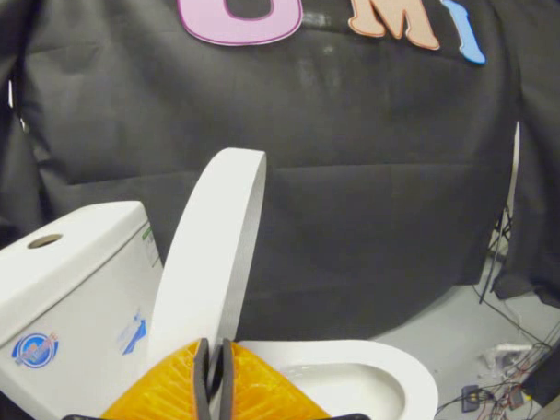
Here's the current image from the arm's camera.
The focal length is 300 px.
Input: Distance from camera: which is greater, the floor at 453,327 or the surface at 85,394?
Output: floor at 453,327
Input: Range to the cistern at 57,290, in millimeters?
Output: 200
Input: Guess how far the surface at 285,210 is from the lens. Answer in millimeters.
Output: 676
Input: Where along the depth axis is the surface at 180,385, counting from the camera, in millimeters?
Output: 87
